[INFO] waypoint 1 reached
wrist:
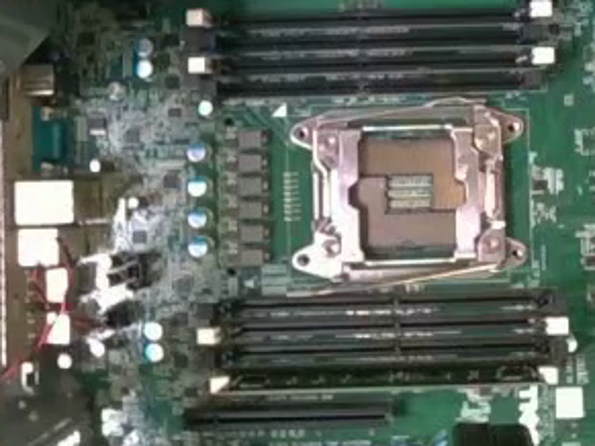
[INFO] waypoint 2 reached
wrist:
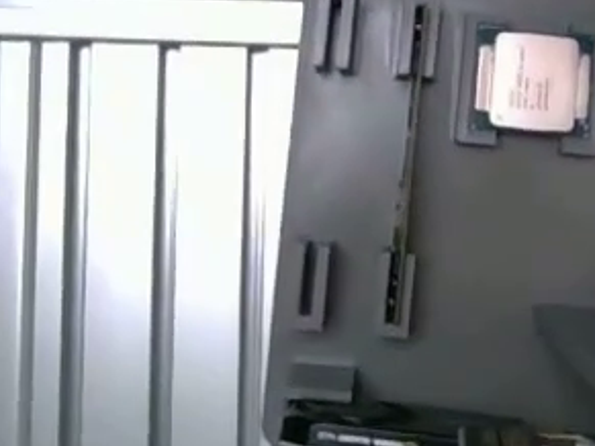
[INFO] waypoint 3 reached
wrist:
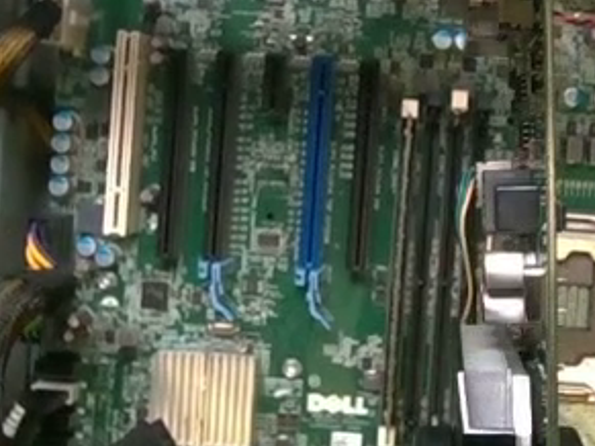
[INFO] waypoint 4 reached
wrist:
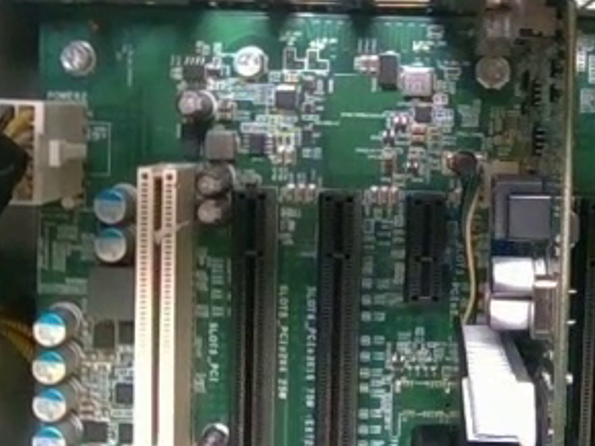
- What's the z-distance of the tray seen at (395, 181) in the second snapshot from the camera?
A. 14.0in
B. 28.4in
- A
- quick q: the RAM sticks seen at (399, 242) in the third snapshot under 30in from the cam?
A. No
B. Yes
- B
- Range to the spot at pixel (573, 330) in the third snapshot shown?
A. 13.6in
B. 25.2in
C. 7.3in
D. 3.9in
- A
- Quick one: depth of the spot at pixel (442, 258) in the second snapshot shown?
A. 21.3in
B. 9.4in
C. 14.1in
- C
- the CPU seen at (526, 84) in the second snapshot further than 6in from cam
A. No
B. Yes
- B
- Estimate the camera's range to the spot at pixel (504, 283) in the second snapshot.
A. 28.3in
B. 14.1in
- B
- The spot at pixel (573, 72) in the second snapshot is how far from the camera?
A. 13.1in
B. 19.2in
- A
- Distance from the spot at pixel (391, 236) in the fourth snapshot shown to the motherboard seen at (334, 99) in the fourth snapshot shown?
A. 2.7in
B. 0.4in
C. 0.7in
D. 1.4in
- D
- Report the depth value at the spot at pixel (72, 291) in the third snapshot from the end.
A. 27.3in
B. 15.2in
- B
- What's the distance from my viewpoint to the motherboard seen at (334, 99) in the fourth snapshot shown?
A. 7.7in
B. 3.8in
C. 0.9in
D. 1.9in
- A
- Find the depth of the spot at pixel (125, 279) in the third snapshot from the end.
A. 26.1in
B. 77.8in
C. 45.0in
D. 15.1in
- D
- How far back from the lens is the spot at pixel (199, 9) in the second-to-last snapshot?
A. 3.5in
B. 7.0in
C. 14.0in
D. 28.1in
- C
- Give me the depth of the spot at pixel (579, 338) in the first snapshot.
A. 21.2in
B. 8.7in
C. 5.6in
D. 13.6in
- D
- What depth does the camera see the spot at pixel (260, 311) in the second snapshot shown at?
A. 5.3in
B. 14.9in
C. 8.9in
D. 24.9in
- B
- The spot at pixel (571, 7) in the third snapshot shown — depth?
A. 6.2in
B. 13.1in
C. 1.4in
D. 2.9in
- B
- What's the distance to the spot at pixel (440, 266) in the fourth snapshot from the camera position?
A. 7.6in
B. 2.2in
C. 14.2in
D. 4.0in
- A
